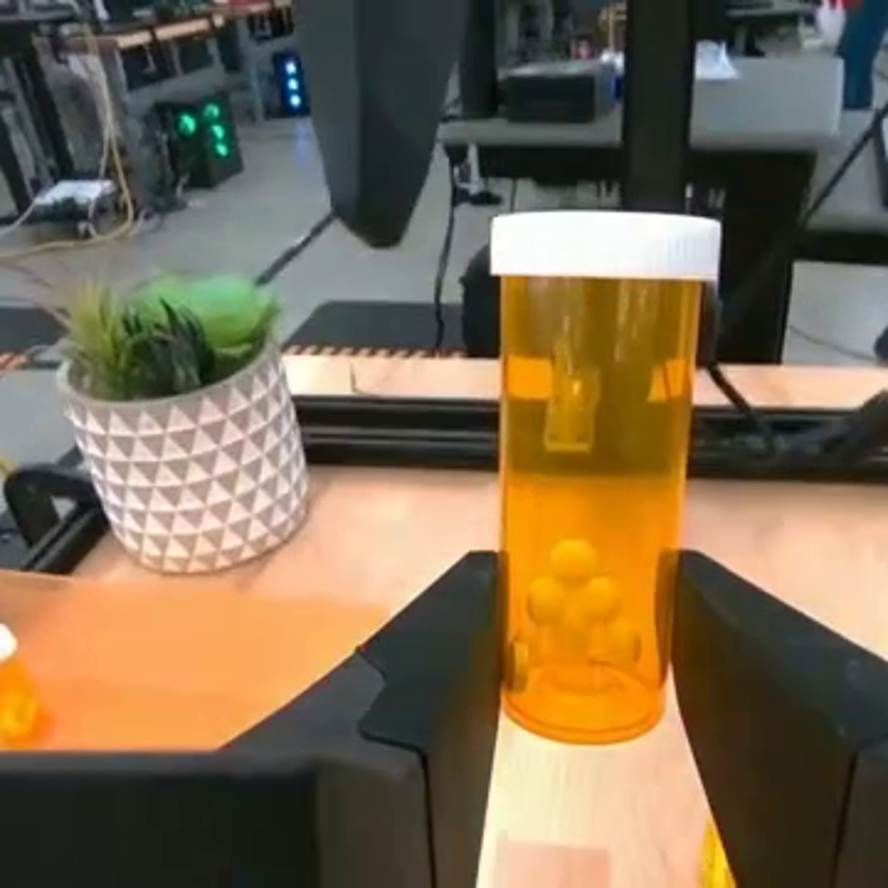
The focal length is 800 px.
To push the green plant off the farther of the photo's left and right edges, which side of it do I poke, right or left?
left
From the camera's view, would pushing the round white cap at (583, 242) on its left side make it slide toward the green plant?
no
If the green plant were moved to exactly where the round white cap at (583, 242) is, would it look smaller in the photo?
no
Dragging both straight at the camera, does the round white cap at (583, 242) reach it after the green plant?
no
